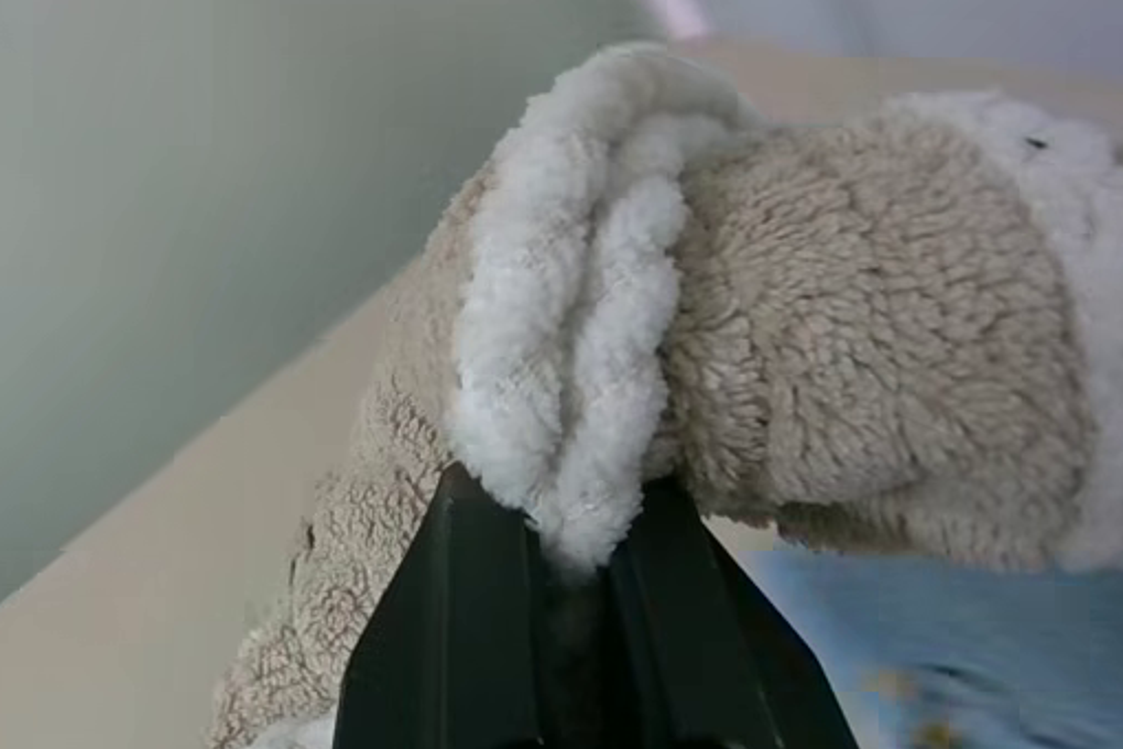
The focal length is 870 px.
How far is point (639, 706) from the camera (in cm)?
6.3
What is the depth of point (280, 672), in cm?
10.1
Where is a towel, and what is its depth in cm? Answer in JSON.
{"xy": [875, 329], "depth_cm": 7.1}
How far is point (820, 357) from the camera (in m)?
0.073
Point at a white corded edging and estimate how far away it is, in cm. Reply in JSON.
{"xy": [575, 285], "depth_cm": 7.3}
